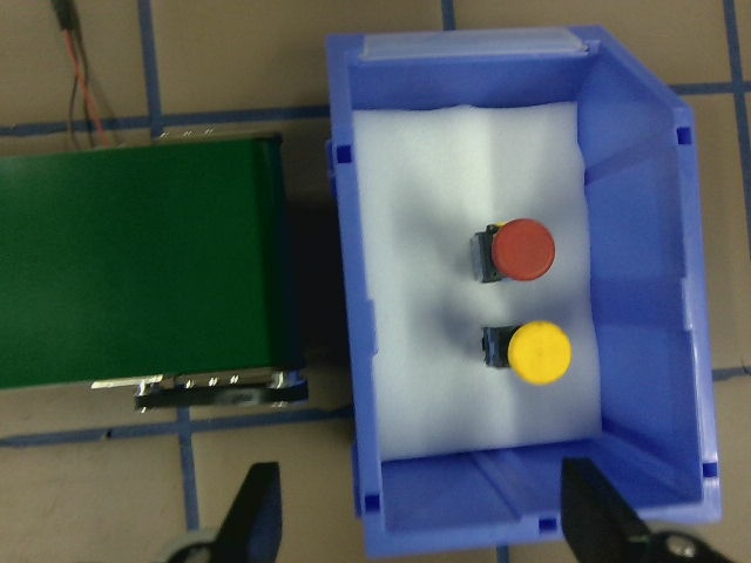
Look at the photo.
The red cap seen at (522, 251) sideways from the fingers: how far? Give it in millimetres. Probably 74 millimetres to the right.
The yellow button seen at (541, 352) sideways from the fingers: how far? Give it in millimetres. Probably 85 millimetres to the right.
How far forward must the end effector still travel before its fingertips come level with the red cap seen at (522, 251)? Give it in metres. The red cap seen at (522, 251): 0.170 metres.
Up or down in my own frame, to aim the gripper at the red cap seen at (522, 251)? Go up.
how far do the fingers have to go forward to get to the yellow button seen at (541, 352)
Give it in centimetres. Something like 16.5 centimetres.
